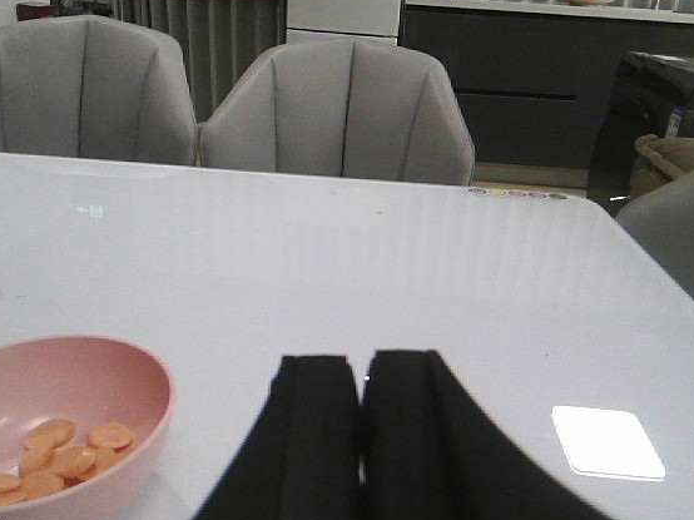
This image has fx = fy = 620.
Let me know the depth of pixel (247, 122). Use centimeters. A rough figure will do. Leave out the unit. 109
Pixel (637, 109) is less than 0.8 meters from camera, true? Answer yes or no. no
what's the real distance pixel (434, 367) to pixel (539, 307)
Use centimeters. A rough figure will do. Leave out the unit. 48
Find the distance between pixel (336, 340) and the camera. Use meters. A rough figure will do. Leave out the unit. 0.50
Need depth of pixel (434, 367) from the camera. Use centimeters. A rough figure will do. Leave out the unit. 12
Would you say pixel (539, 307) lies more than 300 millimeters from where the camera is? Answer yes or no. yes
